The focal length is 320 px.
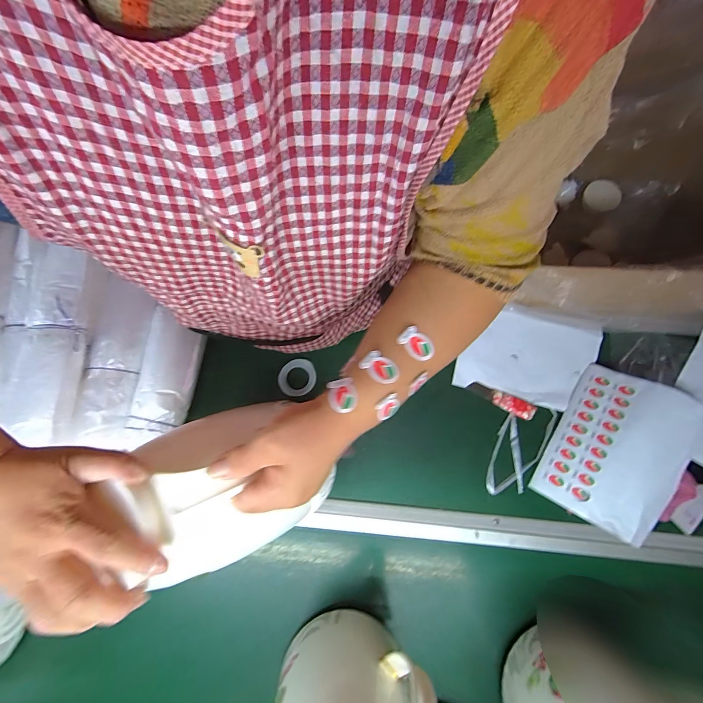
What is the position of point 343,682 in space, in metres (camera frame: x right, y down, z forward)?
(-0.008, 0.357, 0.350)

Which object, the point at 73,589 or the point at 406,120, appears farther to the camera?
the point at 73,589

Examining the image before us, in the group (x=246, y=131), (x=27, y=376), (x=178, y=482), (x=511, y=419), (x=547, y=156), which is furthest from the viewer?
(x=511, y=419)

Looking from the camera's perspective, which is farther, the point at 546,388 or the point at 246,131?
the point at 546,388

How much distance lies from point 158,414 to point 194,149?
41.4 centimetres

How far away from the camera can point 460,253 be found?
0.272 metres

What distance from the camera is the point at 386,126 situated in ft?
0.569

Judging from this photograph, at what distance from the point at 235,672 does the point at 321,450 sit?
0.502m

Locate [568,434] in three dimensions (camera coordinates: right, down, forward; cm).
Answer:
(34.5, 13.1, 51.6)

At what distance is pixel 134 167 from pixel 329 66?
122 millimetres

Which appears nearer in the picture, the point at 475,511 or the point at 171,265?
the point at 171,265

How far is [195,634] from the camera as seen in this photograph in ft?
1.729

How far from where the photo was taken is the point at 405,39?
14.4cm

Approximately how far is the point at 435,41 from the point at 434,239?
0.148m

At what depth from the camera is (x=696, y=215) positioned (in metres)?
0.736

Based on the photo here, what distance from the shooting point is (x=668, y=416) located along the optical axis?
478mm

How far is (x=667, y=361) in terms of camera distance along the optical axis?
557mm

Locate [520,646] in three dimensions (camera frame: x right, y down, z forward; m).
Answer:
(0.228, 0.398, 0.437)

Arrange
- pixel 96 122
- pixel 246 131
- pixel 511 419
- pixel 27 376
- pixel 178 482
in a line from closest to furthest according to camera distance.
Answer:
pixel 246 131 → pixel 96 122 → pixel 178 482 → pixel 27 376 → pixel 511 419

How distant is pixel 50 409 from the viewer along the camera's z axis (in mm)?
413

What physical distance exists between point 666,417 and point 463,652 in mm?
463

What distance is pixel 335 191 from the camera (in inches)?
8.01

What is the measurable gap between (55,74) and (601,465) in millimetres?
669
